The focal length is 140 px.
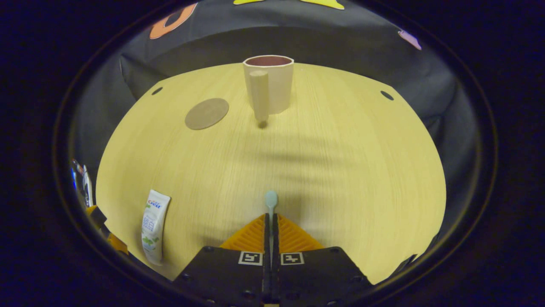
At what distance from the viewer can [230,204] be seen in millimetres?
156

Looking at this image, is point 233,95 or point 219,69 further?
point 219,69

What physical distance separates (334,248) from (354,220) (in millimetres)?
93

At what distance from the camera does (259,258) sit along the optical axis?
6.7 cm

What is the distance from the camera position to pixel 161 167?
0.179 meters

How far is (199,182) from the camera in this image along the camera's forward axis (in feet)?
0.554

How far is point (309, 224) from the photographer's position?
0.143 metres

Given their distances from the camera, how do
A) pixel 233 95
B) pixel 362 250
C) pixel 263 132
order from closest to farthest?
pixel 362 250, pixel 263 132, pixel 233 95

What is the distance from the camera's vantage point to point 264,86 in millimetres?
149

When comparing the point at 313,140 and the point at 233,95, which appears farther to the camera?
the point at 233,95

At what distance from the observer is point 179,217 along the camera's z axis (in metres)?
0.146

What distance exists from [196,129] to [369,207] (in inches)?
11.82

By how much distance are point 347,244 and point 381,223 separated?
6.3 cm

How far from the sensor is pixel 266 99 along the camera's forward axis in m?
0.169

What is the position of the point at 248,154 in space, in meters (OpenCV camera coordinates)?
(-0.029, -0.019, 0.187)

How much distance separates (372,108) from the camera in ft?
0.785

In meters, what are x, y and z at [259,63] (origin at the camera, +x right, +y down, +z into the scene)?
(-0.020, -0.205, 0.183)

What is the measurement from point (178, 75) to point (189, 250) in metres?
0.713

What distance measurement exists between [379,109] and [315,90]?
169mm

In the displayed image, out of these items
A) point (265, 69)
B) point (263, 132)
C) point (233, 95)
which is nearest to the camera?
point (265, 69)

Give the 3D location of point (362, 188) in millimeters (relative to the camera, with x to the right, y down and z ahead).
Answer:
(124, 33, 159)

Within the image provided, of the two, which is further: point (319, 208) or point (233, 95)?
point (233, 95)

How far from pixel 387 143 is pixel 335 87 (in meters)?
0.203
